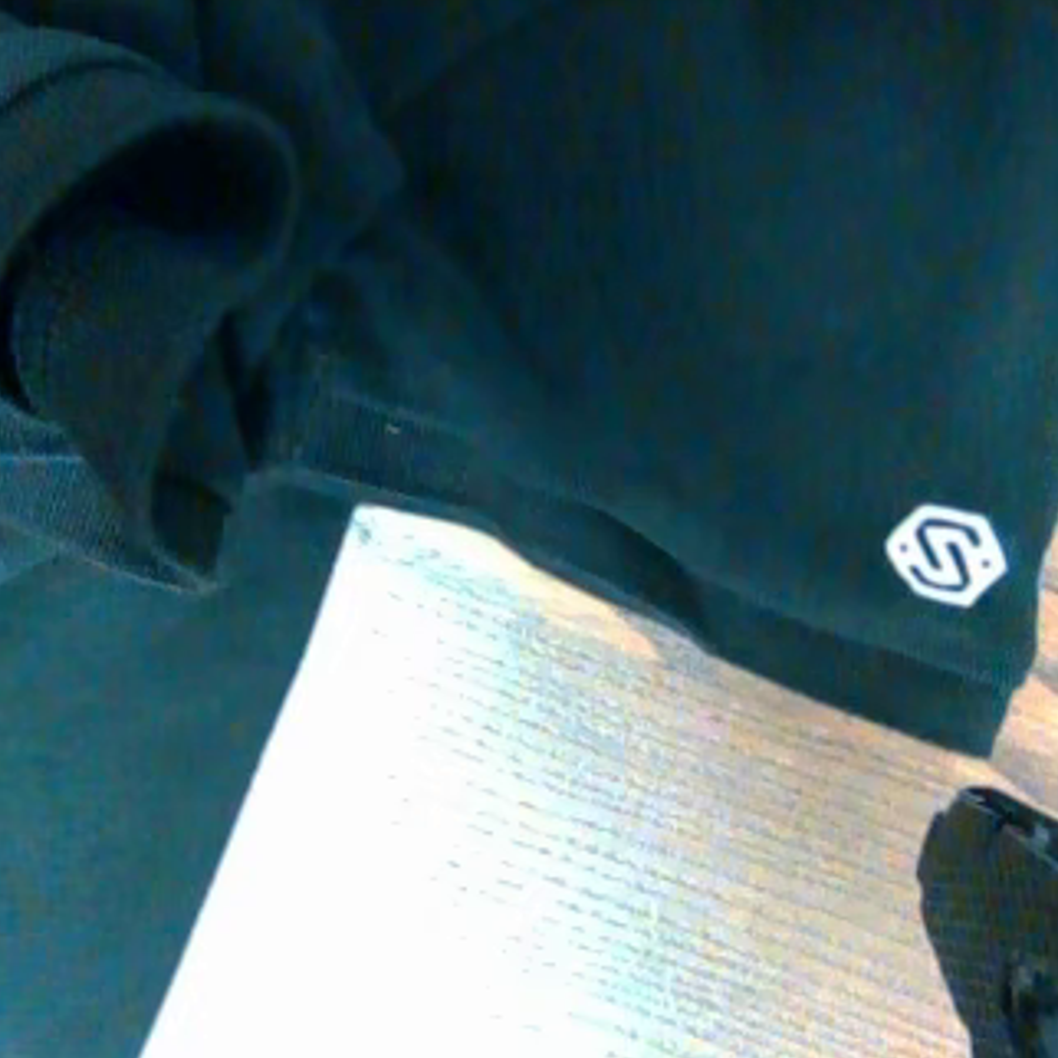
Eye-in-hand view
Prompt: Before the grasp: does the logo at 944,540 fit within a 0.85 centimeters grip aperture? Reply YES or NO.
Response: NO

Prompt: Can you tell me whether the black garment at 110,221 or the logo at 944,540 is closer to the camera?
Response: the black garment

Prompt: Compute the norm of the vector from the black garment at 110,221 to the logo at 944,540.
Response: roughly 14.8 centimeters

